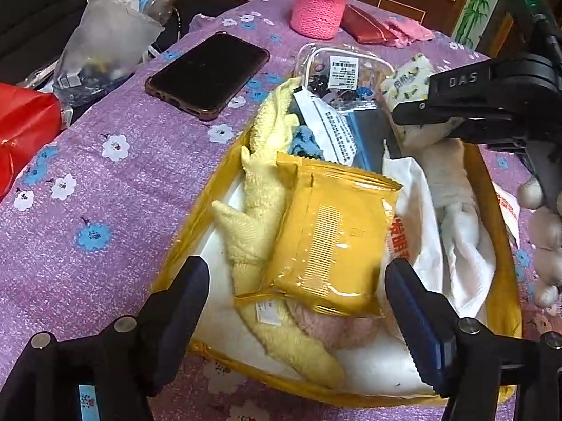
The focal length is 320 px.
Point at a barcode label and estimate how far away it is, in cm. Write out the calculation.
Position in the image: (343, 71)
Edge pixels: (342, 90), (344, 55)
Span in the image = √((344 − 342)² + (90 − 55)²) = 35 px
Real span ≈ 3.2 cm
Distance from the camera = focal length × real span / span in the image = 320 × 3.2 / 35 = 29.3 cm
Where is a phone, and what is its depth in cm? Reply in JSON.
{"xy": [210, 76], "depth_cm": 29.8}
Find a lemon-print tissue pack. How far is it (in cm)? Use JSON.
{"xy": [405, 78], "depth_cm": 25.9}
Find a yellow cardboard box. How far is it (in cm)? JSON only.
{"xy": [510, 317], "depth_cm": 13.9}
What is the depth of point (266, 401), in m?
0.124
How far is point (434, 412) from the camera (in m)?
0.130
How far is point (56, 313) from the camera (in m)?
0.123
